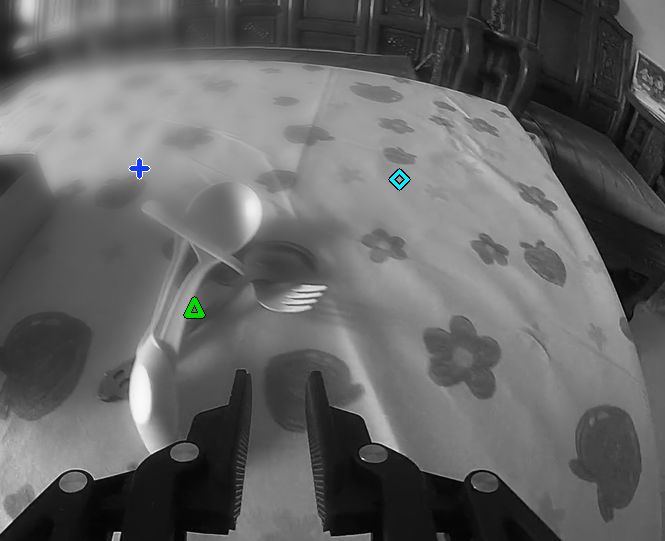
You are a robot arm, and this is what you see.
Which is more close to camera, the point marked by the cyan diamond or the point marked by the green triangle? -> The point marked by the green triangle.
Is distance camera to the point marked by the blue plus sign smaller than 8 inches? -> Nope.
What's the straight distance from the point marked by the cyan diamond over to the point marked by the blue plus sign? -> 9.7 inches.
